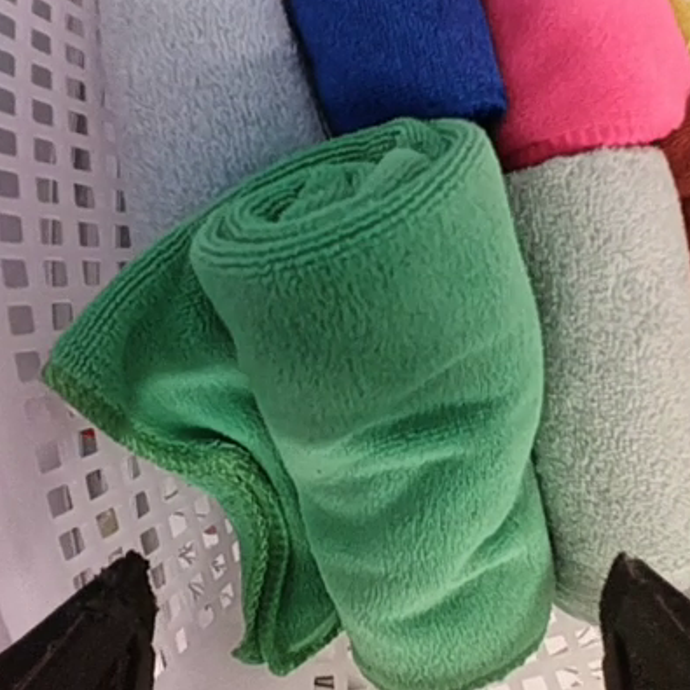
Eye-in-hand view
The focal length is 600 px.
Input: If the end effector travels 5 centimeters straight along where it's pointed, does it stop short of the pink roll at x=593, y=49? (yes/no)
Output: yes
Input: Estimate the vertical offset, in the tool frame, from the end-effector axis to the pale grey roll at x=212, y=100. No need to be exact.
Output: up: 7 centimeters
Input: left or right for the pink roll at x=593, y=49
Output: right
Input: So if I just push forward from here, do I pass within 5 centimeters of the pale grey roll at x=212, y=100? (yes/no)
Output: no
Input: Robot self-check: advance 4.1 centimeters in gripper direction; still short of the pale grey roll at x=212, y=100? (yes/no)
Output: yes
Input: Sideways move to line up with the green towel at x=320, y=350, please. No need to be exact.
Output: left: 1 centimeter
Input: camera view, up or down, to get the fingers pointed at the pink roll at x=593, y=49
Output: up
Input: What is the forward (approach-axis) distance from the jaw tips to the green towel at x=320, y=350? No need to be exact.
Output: 3 centimeters
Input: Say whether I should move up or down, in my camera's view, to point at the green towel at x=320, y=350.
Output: up
